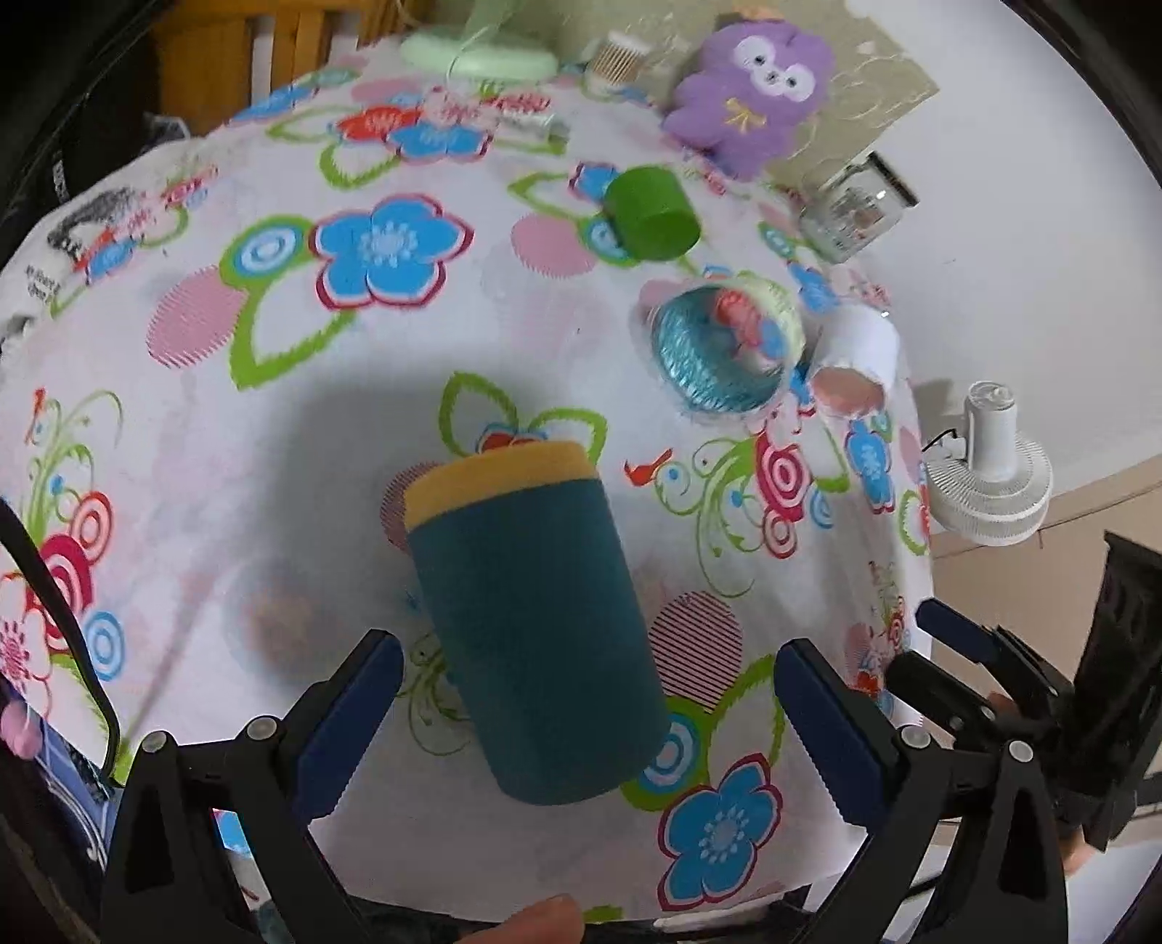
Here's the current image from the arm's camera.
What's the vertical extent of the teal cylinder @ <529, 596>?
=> Approx. 5.6 cm.
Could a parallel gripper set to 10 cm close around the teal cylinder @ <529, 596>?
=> Yes.
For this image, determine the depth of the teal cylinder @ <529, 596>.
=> Approx. 11.6 cm.
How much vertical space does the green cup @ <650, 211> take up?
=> Approx. 4.6 cm.
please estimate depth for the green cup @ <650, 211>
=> Approx. 21.3 cm.
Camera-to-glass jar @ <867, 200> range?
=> Approx. 30.3 cm.
